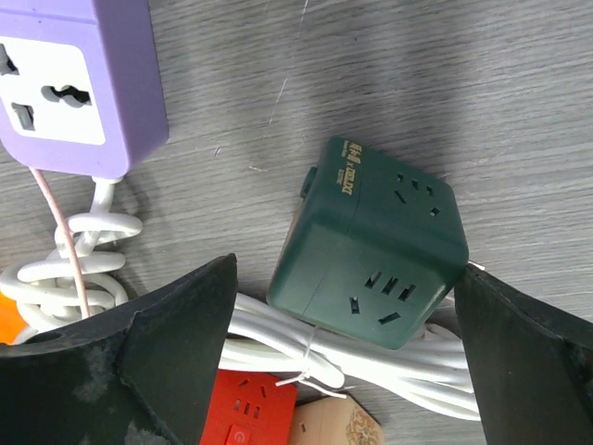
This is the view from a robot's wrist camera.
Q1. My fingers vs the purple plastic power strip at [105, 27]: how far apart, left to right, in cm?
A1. Best guess: 7.4 cm left.

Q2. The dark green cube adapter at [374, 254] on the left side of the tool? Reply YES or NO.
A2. NO

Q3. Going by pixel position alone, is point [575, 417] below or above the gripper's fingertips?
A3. Point [575, 417] appears below the gripper's fingertips in the picture.

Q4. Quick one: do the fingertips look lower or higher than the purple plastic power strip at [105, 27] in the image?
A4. The fingertips are lower in the image.

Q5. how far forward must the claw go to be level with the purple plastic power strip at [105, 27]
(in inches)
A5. Approximately 1.7 in.

